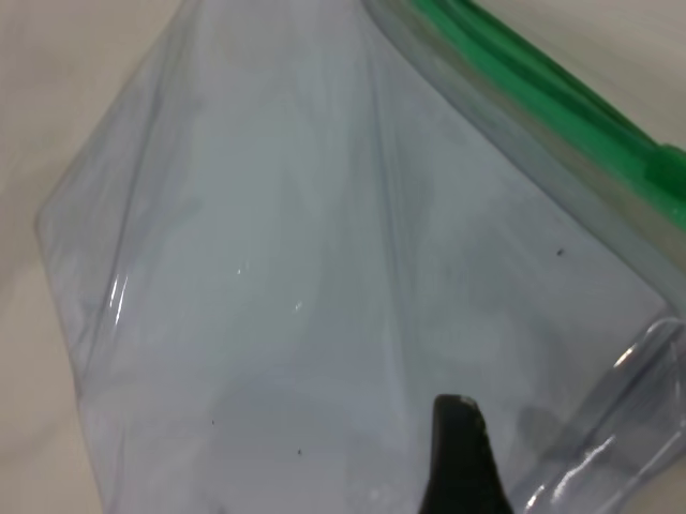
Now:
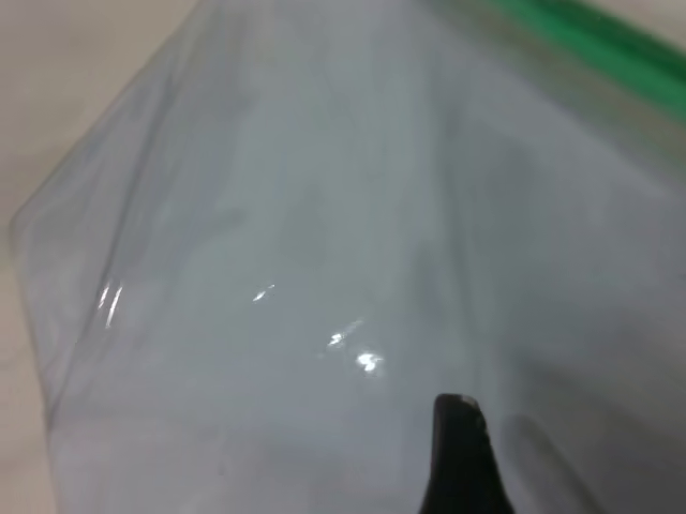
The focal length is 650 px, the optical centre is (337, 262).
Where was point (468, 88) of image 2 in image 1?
[364, 70]
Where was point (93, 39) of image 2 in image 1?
[71, 67]
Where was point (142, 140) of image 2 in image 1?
[120, 150]
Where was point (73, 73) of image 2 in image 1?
[57, 100]
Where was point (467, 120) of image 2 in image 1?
[365, 96]
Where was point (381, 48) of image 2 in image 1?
[298, 45]
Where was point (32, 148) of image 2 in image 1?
[31, 170]
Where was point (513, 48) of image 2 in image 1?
[394, 33]
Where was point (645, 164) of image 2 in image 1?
[489, 113]
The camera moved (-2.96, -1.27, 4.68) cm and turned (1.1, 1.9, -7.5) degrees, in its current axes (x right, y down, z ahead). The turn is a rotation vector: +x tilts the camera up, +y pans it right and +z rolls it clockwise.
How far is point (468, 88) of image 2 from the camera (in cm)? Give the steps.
Match in image 1: (364, 70)
Lens distortion: small
Without the rotation = (364, 70) rotated by (-1.1, -1.9, 7.5) degrees = (366, 87)
Parallax in x = 366 − 468 = -102 px
Pixels from centre = 366 − 337 = 29 px
Depth = (focal length × move right − pixels from centre × move ahead) / parallax = (650 × (-2.96) − 29 × 4.68) / (-102) = (-1924 − 135.72) / (-102) = -2059.72 / (-102) = 20.2 cm
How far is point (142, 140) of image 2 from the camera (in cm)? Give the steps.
Match in image 1: (120, 150)
Lens distortion: small
Without the rotation = (120, 150) rotated by (-1.1, -1.9, 7.5) degrees = (113, 133)
Parallax in x = 113 − 142 = -29 px
Pixels from centre = 113 − 337 = -224 px
Depth = (focal length × move right − pixels from centre × move ahead) / parallax = (650 × (-2.96) − (-224) × 4.68) / (-29) = (-1924 − (-1048.32)) / (-29) = -875.68 / (-29) = 30.2 cm
